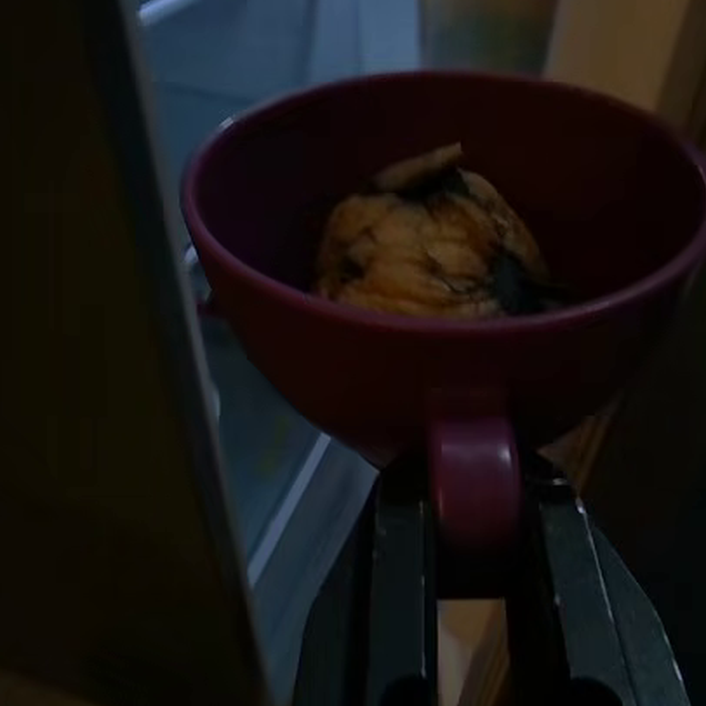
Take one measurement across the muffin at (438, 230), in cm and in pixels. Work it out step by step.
Real size ~ 4.3 cm
Opposite edges: (324, 230), (529, 230)
Apparent size = 529 - 324 = 205 px
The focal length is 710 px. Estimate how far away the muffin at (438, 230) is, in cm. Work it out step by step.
Depth = focal length * real size / apparent size = 710 * 4.3 / 205 = 14.9 cm
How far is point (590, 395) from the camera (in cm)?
10.4
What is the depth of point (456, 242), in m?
0.154
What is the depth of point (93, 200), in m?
0.311
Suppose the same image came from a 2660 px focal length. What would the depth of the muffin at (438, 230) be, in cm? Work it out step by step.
Depth = focal length * real size / apparent size = 2660 * 4.3 / 205 = 55.8 cm
